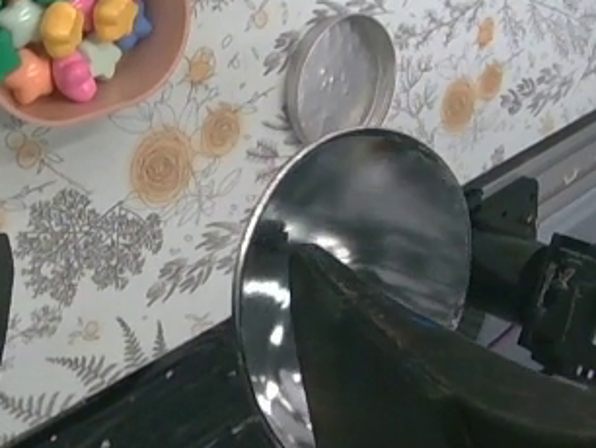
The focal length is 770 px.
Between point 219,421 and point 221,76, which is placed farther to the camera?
point 219,421

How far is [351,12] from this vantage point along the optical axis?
1.521 ft

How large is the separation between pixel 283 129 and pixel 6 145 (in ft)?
0.569

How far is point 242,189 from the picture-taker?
1.439 feet

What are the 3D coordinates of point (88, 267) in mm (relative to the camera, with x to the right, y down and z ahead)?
(-105, 22, 376)

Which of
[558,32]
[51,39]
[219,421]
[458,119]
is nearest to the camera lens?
[51,39]

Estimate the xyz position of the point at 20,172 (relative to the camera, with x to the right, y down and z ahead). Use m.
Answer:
(-0.126, -0.023, 0.334)

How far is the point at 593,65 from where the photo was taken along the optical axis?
0.697 metres

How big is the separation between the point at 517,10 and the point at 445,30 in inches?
3.47

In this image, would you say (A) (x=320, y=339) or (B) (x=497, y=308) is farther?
(B) (x=497, y=308)

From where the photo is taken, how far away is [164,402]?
0.443 metres

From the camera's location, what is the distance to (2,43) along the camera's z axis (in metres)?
0.290

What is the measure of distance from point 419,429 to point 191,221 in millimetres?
345

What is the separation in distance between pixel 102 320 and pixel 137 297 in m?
0.023

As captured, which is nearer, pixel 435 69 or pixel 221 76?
pixel 221 76

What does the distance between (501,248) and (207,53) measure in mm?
287

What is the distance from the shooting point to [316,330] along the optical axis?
12.4 centimetres

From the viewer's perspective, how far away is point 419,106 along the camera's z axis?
537 mm

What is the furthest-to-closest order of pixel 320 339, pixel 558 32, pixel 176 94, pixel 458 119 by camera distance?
pixel 558 32, pixel 458 119, pixel 176 94, pixel 320 339

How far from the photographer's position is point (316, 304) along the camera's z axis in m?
0.124

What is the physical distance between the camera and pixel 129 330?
0.406m

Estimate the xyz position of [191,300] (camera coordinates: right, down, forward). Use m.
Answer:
(-0.060, 0.043, 0.434)

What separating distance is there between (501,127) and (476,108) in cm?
4.2
